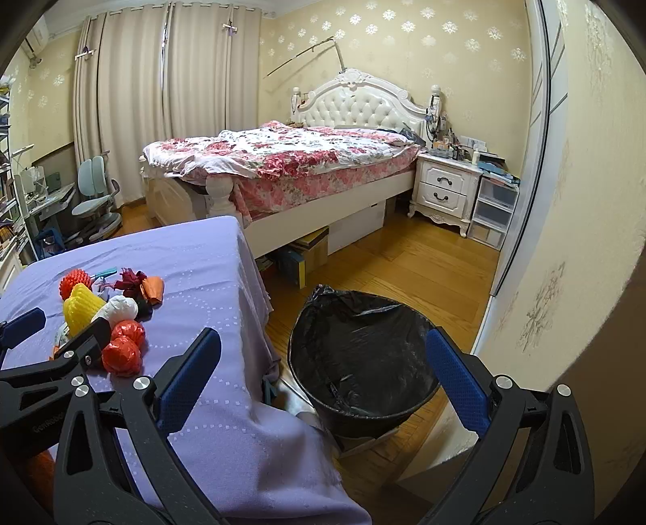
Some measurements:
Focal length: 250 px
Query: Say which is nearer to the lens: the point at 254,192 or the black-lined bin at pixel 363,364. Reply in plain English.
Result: When the point at 254,192 and the black-lined bin at pixel 363,364 are compared by distance to the camera, the closer is the black-lined bin at pixel 363,364.
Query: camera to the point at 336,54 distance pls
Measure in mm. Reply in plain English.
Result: Relative to the camera, the point at 336,54 sits at a depth of 2107 millimetres.
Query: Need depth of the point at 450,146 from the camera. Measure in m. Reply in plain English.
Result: From the lens, the point at 450,146 is about 1.724 metres away.
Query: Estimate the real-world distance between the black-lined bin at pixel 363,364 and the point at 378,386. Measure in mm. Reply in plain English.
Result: A straight line from the black-lined bin at pixel 363,364 to the point at 378,386 would be 54 millimetres long.
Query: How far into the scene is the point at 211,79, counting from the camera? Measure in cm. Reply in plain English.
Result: The point at 211,79 lies at roughly 222.8 centimetres from the camera.
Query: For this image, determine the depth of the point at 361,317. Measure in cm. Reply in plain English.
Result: The distance from the camera to the point at 361,317 is 48.6 centimetres.
